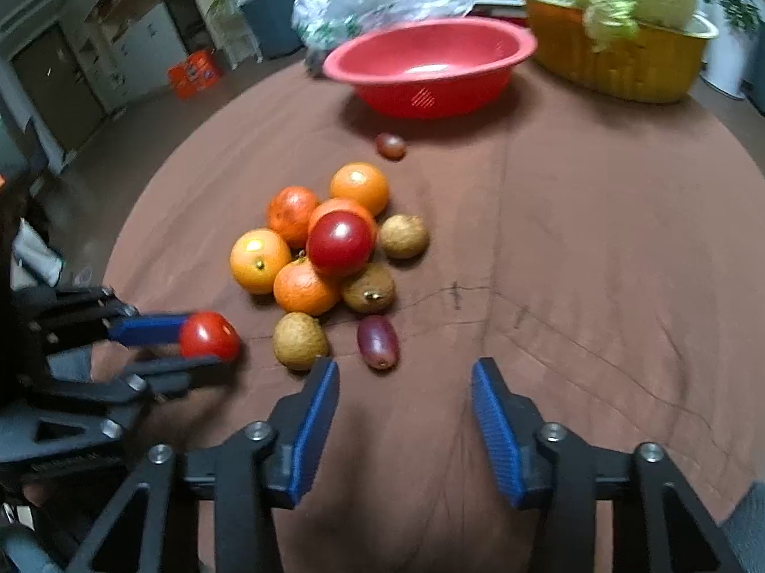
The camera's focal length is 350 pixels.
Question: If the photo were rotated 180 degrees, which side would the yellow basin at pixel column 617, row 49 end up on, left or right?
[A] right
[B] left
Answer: [B] left

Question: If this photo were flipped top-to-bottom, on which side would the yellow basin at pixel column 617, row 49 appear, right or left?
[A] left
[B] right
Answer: [B] right

